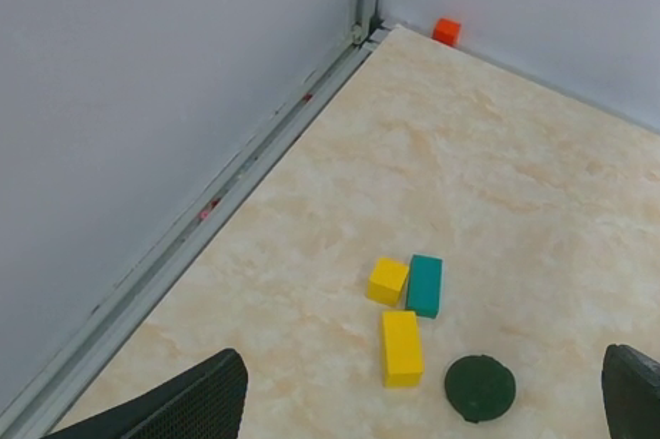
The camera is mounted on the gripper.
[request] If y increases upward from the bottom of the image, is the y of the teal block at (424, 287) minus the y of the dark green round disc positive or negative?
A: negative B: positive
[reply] B: positive
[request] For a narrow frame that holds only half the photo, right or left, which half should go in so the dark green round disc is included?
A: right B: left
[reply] A: right
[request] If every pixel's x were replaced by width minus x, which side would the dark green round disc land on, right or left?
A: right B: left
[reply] B: left
